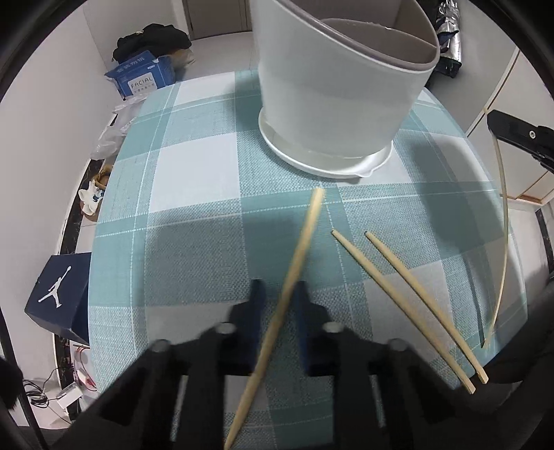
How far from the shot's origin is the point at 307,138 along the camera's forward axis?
0.121m

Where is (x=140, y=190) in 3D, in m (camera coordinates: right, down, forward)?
(-0.117, -0.039, 0.153)

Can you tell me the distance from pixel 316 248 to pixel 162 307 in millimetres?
110

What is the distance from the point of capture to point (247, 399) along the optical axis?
0.101 meters

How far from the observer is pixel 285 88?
0.307ft

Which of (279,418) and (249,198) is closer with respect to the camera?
(279,418)

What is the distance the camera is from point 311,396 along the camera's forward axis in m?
0.103

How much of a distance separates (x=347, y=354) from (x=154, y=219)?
15.2 cm

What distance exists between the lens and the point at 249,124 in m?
0.178

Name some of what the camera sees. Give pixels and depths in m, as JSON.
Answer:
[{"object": "checked tablecloth", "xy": [194, 172], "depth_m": 0.159}, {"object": "chopstick", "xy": [277, 318], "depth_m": 0.121}, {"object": "white utensil holder", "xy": [342, 101], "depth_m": 0.086}]

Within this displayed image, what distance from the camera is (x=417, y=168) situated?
0.539ft

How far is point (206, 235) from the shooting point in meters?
0.140

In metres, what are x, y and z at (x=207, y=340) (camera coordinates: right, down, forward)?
(-0.026, 0.039, 0.071)

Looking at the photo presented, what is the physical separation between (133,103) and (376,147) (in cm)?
112.0

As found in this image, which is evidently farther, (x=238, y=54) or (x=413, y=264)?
(x=238, y=54)

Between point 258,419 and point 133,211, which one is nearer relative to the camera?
point 258,419

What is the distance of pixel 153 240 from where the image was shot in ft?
0.452

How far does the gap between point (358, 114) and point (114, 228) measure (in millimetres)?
192
